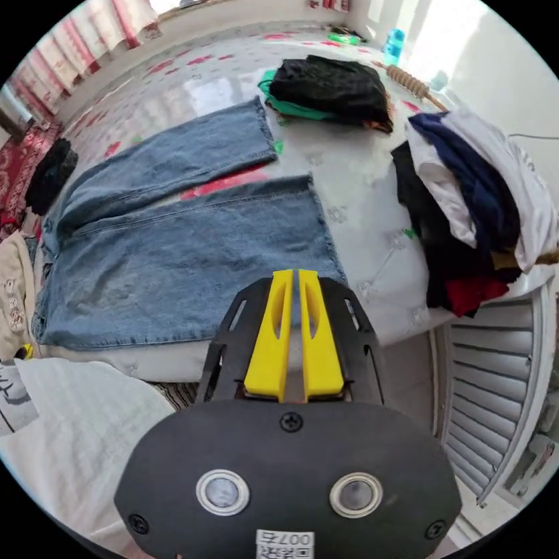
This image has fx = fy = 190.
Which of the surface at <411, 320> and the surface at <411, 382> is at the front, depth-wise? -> The surface at <411, 320>.
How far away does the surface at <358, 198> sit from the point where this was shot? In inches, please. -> ~14.7 in.
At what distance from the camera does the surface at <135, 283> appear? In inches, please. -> ~14.6 in.
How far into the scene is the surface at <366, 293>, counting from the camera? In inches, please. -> ~13.3 in.
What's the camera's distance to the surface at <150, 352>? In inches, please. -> ~13.9 in.
